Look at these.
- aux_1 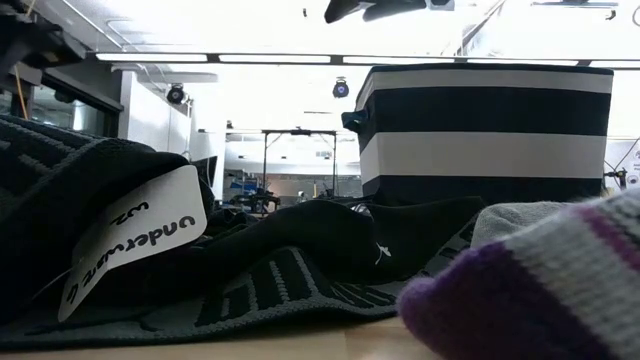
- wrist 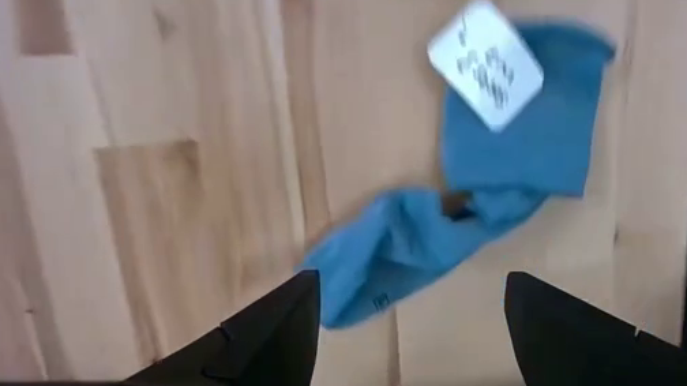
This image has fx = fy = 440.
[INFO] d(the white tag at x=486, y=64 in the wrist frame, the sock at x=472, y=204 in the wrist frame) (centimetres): 6.9
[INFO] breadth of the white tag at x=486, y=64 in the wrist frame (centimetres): 5.5
